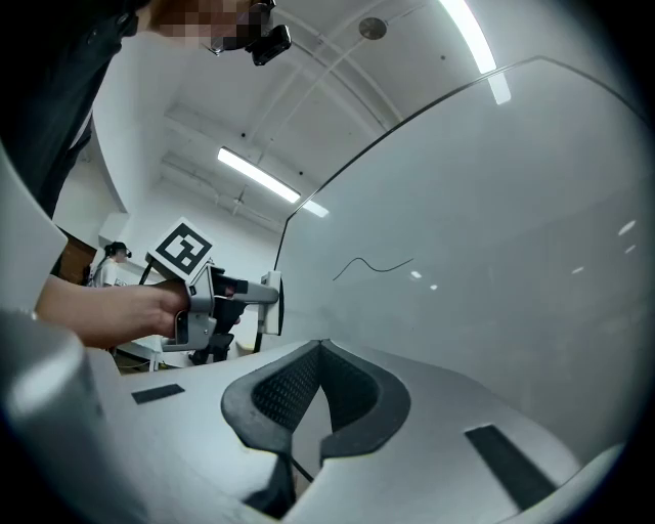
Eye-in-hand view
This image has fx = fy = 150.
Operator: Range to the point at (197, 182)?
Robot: Somewhere near 85.4 inches.
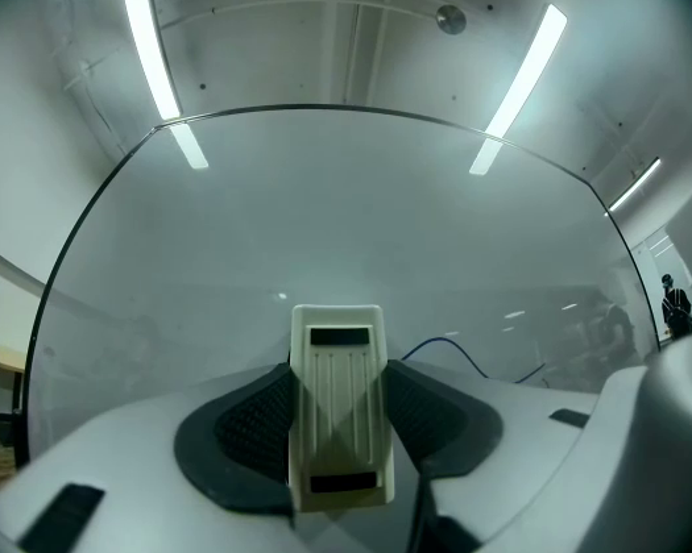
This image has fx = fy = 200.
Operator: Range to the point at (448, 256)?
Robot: Somewhere near 7.1 inches.
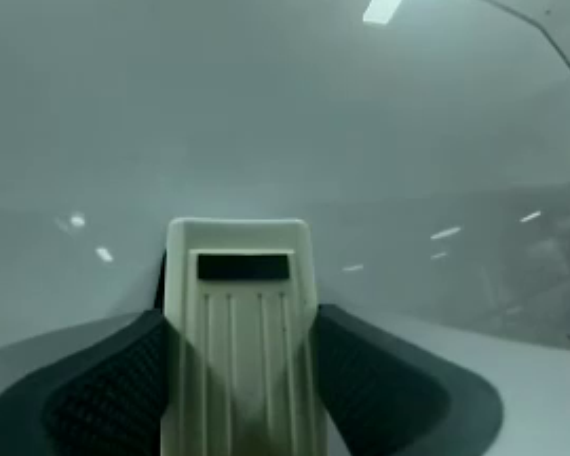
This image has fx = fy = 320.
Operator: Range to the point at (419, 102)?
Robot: Somewhere near 9.5 inches.
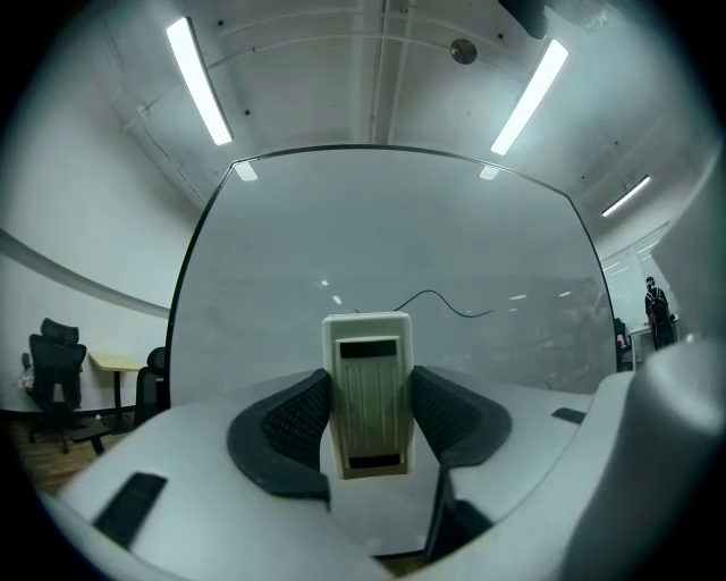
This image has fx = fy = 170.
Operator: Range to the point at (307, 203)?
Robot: Somewhere near 12.7 inches.
